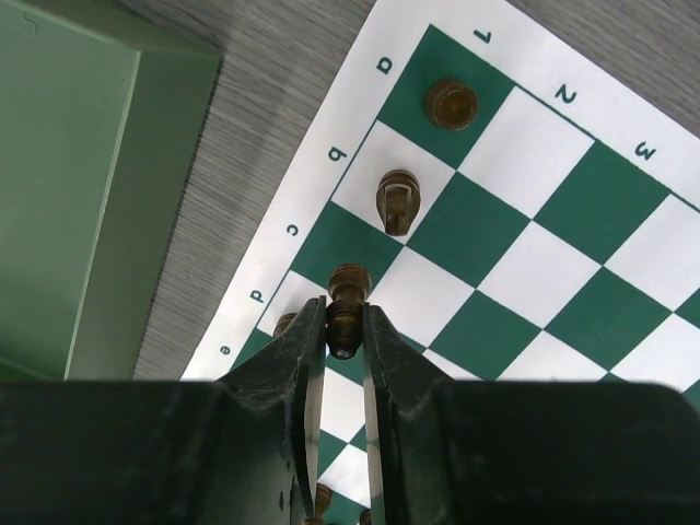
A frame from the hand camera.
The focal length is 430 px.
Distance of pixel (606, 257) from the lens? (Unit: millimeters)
174 millimeters.
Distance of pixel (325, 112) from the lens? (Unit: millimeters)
163 millimeters.
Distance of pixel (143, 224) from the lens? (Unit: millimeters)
156 millimeters.
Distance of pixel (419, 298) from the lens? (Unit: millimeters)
190 millimeters.
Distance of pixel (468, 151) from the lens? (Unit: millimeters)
163 millimeters.
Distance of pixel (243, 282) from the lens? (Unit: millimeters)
195 millimeters.
